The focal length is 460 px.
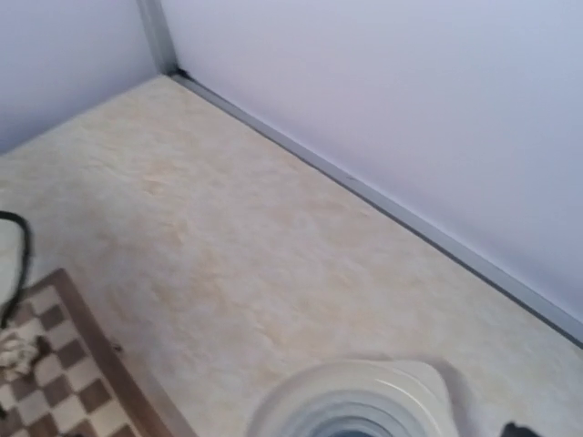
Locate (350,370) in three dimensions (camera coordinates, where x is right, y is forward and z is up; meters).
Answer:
(0.058, 0.413, -0.140)

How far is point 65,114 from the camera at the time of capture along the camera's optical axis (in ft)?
2.958

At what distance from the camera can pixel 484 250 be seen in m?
0.524

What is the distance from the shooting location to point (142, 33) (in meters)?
0.931

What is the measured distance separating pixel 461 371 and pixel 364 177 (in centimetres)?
31.1

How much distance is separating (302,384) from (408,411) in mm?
98

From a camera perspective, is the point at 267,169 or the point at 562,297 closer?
the point at 562,297

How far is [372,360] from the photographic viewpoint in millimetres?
437

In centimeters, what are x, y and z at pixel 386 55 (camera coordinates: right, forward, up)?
(10.9, 48.6, 17.9)

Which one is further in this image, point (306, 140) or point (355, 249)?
point (306, 140)

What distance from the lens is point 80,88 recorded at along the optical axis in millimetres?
900

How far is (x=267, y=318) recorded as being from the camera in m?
0.488

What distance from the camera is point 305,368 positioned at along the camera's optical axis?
441mm

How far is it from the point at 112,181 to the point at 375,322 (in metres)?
0.459

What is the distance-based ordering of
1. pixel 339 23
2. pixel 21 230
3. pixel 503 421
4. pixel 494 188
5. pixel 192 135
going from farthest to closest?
pixel 192 135, pixel 21 230, pixel 339 23, pixel 494 188, pixel 503 421

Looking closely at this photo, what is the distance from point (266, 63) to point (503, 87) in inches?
15.51

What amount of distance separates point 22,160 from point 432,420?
79.1cm

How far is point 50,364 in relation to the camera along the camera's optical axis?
0.442 metres

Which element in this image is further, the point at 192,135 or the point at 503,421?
the point at 192,135

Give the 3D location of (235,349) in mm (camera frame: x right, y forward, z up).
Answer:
(-53, 465, -133)

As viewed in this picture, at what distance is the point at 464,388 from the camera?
40.4cm

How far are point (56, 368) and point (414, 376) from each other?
35.5 centimetres

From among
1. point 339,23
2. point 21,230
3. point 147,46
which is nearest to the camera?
point 339,23
